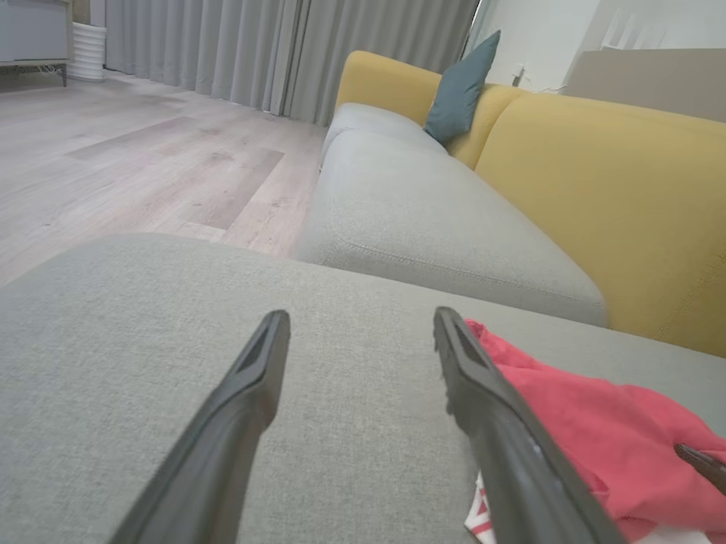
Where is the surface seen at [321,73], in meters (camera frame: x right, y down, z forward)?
(-0.366, -1.769, 3.345)

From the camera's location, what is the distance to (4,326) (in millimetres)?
239

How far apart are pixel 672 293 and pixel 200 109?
9.945 ft

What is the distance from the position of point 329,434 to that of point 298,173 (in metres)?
1.911

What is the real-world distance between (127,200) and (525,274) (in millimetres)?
1226

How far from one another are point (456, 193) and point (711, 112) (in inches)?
28.31

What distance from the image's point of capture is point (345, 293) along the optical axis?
1.216ft

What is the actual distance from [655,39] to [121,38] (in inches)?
150.12

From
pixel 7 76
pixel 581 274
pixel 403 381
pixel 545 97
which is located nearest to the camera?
pixel 403 381

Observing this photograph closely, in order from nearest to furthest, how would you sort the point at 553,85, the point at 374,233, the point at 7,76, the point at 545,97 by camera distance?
the point at 374,233 < the point at 545,97 < the point at 553,85 < the point at 7,76

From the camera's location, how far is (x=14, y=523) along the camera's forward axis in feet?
0.466

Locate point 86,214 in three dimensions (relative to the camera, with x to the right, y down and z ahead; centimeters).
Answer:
(-81.6, -17.2, 107.2)

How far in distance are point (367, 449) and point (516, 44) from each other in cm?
264.7

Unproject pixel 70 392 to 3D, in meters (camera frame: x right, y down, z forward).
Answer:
(-0.167, 0.069, 0.202)

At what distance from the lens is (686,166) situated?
641 mm

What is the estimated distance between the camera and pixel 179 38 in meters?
3.166

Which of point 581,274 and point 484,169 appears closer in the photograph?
point 581,274

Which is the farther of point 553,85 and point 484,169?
point 553,85

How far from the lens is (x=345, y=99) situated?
2701mm

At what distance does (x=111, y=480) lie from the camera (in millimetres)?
166

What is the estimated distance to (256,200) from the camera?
4.946 ft

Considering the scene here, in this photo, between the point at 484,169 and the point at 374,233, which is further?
the point at 484,169

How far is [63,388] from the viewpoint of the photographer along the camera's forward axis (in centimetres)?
20.3
